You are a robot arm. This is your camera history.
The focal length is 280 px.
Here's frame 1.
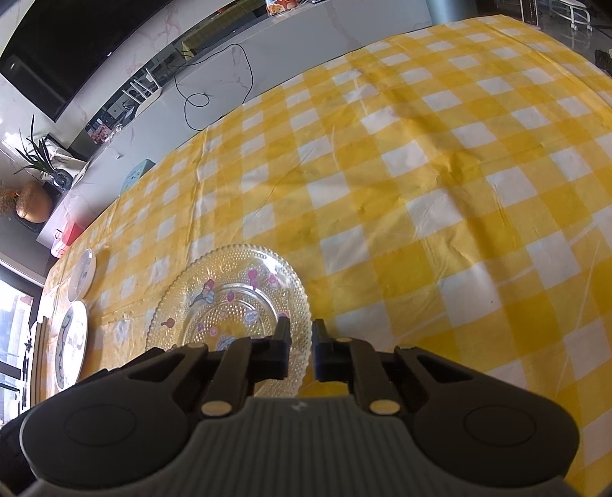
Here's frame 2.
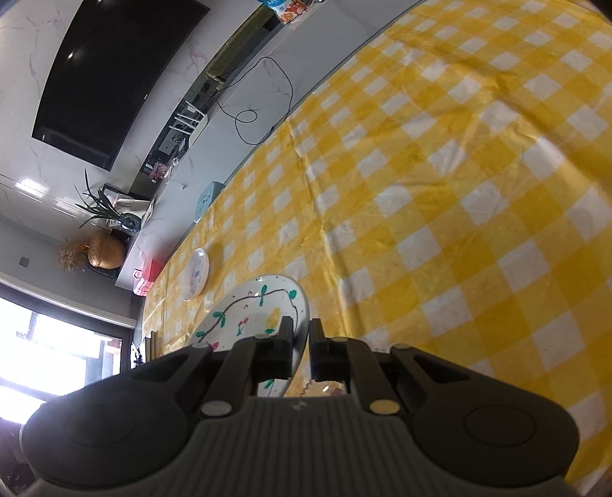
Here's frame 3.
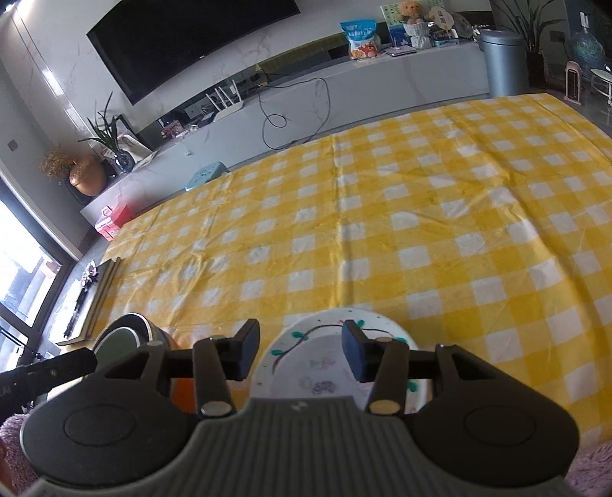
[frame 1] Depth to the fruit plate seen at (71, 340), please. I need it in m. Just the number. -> 0.313
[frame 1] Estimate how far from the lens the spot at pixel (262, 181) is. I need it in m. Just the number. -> 0.257
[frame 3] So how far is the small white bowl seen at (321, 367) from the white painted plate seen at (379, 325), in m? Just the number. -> 0.058
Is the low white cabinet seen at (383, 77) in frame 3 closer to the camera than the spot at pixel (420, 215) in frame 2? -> No.
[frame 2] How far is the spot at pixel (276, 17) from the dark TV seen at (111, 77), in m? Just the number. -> 0.968
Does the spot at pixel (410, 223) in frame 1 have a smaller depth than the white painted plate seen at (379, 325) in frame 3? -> Yes.
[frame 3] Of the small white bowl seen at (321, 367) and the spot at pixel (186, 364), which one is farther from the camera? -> small white bowl seen at (321, 367)
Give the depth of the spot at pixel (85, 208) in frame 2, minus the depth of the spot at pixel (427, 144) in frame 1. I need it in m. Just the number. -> 1.405
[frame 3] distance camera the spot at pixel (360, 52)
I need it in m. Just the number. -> 1.267
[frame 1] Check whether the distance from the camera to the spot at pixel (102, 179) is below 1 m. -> No.
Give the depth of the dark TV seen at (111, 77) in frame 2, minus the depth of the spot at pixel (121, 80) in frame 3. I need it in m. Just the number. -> -0.231
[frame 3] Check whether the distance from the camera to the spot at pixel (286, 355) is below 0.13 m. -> No.
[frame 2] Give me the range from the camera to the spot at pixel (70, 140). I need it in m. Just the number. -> 1.256
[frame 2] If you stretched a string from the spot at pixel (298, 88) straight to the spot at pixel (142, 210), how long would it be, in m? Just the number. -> 1.353
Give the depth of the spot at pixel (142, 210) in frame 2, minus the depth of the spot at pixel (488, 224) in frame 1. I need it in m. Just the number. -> 1.672
